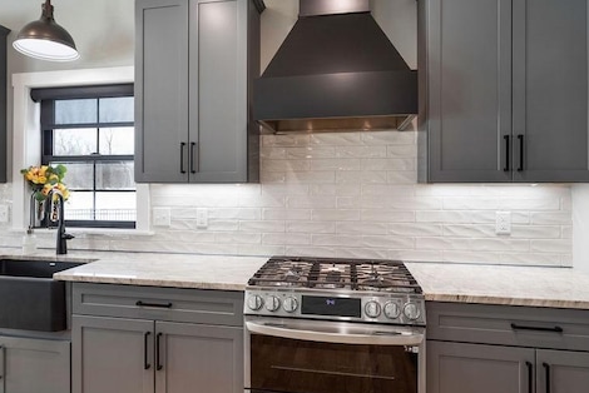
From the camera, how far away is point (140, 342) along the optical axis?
1951 mm

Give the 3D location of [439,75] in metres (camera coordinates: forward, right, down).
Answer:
(2.06, 0.75, -0.63)

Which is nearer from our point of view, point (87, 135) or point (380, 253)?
point (380, 253)

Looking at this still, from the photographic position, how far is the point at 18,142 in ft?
9.13

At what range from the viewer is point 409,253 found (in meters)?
2.44

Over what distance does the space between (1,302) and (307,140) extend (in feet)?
6.36

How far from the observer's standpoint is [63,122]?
2886mm

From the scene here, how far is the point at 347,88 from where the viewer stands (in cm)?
188

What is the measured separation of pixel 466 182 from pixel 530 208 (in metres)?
0.56

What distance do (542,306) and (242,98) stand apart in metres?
1.76

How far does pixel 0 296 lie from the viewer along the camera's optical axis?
2.00 metres

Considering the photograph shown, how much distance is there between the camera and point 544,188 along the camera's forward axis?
2323mm

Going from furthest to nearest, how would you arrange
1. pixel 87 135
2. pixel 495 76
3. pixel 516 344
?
pixel 87 135 > pixel 495 76 > pixel 516 344

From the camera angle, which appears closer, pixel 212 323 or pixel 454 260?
pixel 212 323

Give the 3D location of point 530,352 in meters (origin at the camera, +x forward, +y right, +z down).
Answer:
(1.70, 0.98, 0.65)

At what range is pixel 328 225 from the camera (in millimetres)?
2492

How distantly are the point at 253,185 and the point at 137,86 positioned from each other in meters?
0.95

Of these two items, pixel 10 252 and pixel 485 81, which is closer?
pixel 485 81

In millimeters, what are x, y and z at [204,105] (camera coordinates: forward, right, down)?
(2256, -532, -536)

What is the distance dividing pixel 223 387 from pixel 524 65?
2.18 meters

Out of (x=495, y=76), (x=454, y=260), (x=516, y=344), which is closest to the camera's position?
(x=516, y=344)

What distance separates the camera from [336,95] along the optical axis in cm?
189

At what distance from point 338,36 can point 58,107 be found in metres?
2.22
